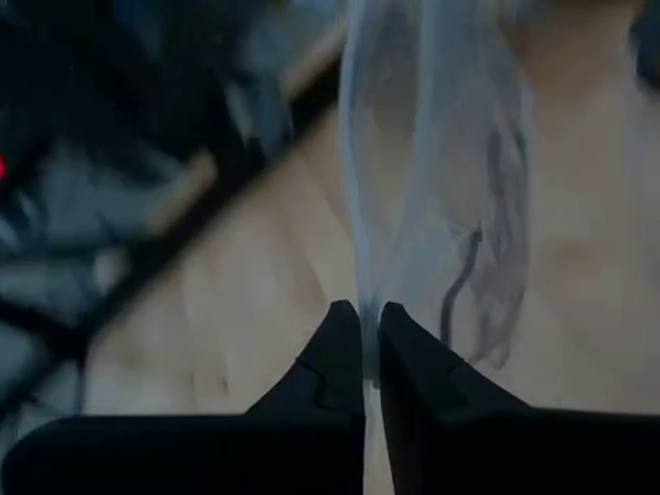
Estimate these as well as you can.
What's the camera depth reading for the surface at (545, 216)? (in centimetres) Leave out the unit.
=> 30.1
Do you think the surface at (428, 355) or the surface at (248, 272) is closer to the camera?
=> surface at (428, 355)
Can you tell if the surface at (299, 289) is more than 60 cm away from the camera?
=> No.
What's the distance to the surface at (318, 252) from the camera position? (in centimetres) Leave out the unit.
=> 42.4
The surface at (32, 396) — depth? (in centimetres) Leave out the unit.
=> 67.1
